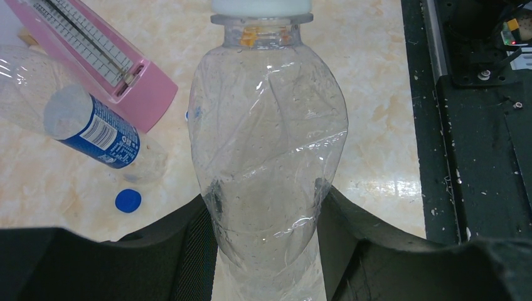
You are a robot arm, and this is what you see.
<question>Using the usual image convention with the origin at the top-left corner, which has a greater row index: the pink metronome or the blue cap at [128, 200]?</question>
<answer>the blue cap</answer>
<question>If a crop mistakenly cut the pink metronome out of the photo, which half was removed, left or right?</question>
<answer>left</answer>
<question>Suppose the photo fades out column by column, beginning on the right. Is the pink metronome gone before the middle of the picture?</question>
<answer>no</answer>
